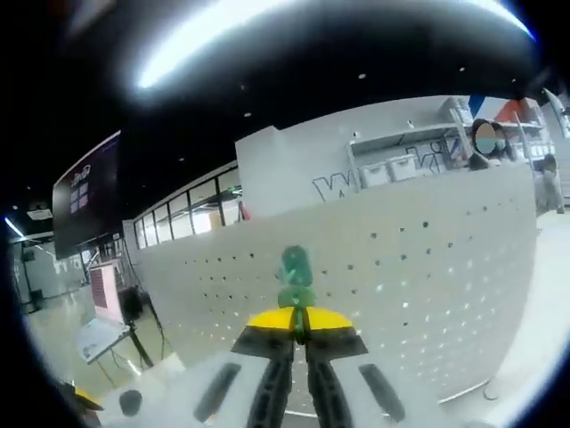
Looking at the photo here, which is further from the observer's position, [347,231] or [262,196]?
[262,196]

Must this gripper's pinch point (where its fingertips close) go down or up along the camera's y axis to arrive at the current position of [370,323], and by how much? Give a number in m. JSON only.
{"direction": "down", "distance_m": 0.053}

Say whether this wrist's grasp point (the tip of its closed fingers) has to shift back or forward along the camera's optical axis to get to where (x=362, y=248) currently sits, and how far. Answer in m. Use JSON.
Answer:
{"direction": "forward", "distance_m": 0.036}

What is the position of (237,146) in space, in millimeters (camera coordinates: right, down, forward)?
(-1012, -1234, 2946)

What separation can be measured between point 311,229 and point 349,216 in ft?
0.125

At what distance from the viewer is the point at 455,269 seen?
0.435 ft

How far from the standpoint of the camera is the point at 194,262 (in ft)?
0.774

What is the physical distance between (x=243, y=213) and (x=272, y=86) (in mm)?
1844

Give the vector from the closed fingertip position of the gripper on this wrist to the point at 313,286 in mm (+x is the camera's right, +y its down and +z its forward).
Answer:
(6, 13, 53)

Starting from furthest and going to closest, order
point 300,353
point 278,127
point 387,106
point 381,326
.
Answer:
point 278,127 → point 387,106 → point 300,353 → point 381,326

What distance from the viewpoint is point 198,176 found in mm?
4048

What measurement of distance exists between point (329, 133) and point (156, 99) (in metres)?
2.464

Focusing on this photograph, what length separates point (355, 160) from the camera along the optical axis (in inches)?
93.73

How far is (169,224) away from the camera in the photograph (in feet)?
15.719

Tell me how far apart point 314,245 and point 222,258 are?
0.118 metres

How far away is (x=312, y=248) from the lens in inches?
7.04

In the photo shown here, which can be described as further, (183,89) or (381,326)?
(183,89)

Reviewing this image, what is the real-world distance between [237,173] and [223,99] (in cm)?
203.5

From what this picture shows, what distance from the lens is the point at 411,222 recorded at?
14.7 cm

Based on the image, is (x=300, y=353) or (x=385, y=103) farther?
(x=385, y=103)

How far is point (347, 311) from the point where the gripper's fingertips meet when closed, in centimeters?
7.1

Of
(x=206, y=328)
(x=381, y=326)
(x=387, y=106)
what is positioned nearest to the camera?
(x=381, y=326)

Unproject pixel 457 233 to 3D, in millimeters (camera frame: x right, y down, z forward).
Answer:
(153, 14, 131)

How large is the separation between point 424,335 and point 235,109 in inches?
108.47

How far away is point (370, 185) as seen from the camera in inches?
74.49

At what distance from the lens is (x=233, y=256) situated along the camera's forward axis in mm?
210

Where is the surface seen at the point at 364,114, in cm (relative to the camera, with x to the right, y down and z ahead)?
(101.8, -156.3, 238.6)
